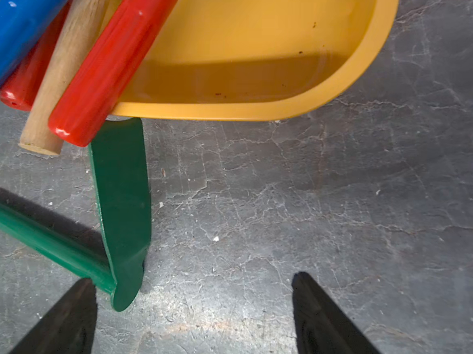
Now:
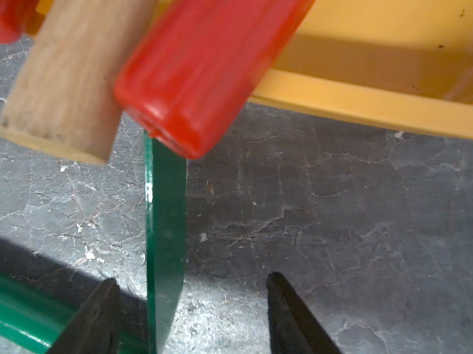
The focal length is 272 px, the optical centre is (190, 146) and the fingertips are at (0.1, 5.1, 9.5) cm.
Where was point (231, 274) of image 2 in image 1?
[178, 227]
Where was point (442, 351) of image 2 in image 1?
[319, 274]
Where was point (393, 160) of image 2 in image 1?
[275, 138]
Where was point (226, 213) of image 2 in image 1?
[173, 187]
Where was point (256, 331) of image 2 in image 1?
[194, 263]
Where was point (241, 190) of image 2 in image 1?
[180, 172]
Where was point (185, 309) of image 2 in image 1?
[153, 251]
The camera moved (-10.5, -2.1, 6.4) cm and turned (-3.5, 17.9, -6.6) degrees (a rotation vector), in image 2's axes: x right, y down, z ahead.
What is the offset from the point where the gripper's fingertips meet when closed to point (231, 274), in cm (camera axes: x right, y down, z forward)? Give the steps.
Match in image 1: (178, 227)
Lens distortion: small
Without the rotation = (178, 227) rotated by (3.5, -17.9, 6.6) degrees = (81, 207)
Disparity in x = 81 - 231 = -150 px
Pixels from centre = 81 - 190 = -109 px
Depth = (focal length × move right - pixels from centre × move ahead) / disparity = (272 × (-10.5) - (-109) × 6.4) / (-150) = (-2856 - (-697.6)) / (-150) = -2158.4 / (-150) = 14.4 cm
Right of the camera ≈ 2.2 cm
Down from the camera ≈ 6.4 cm
From the fingertips = (right, down, depth) - fingertips = (2.2, 6.4, 14.4) - (0.1, 5.1, 9.5) = (2.1, 1.3, 4.9) cm
Is that point where the fingertips would close? no
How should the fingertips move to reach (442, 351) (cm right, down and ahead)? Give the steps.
Match in image 1: (319, 274)
Lens distortion: small
Without the rotation = (319, 274) rotated by (3.5, -17.9, 6.6) degrees = (211, 253)
Disparity in x = 211 - 442 = -231 px
Pixels from centre = 211 - 190 = 21 px
Depth = (focal length × move right - pixels from centre × move ahead) / disparity = (272 × (-10.5) - 21 × 6.4) / (-231) = (-2856 - 134.4) / (-231) = -2990.4 / (-231) = 12.9 cm
Right of the camera ≈ 12.0 cm
Down from the camera ≈ 9.1 cm
From the fingertips = (right, down, depth) - fingertips = (12.0, 9.1, 12.9) - (0.1, 5.1, 9.5) = (11.9, 4.0, 3.4) cm
Is that point where the fingertips would close? no
